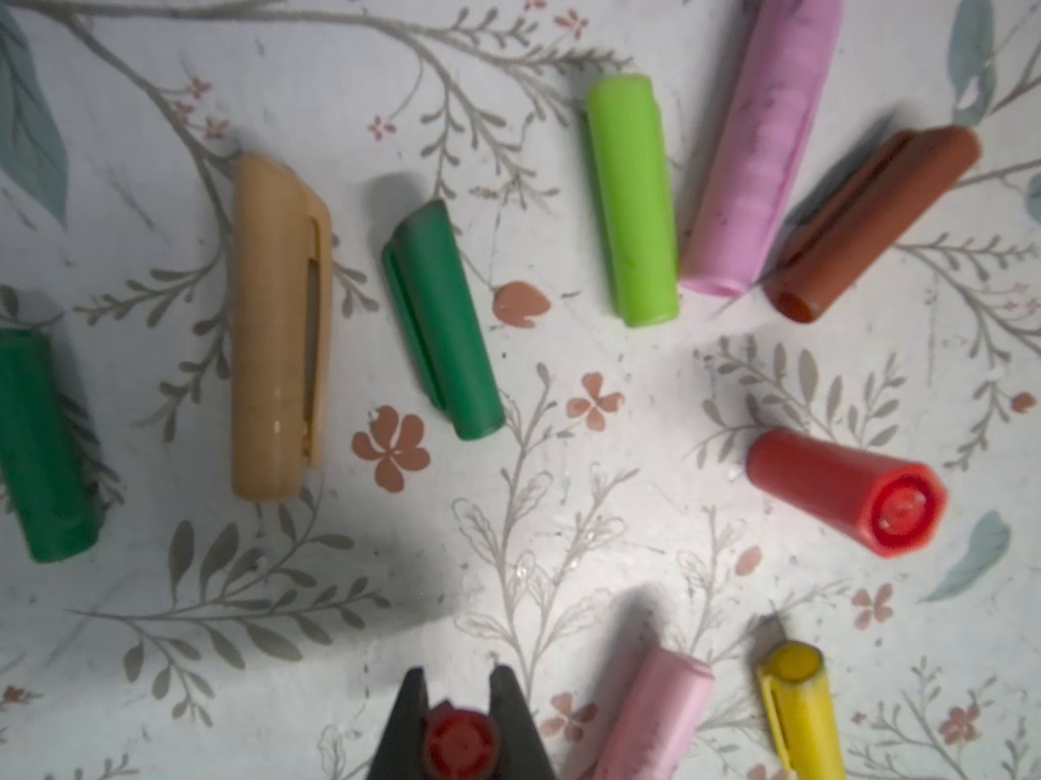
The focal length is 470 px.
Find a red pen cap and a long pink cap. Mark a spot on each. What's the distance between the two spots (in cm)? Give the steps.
Red pen cap: at (880, 497), depth: about 8.4 cm
Long pink cap: at (786, 65), depth: about 8.5 cm
Offset in the image plane: about 7.4 cm
Depth offset = 8.5 - 8.4 = 0.1 cm
Distance = sqrt(offset in the image plane^2 + depth offset^2) = sqrt(7.4^2 + 0.1^2) = 7.4 cm
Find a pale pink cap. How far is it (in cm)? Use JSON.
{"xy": [674, 685], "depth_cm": 10.5}
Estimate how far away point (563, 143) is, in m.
0.094
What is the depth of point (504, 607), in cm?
11.3
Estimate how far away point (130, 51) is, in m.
0.085
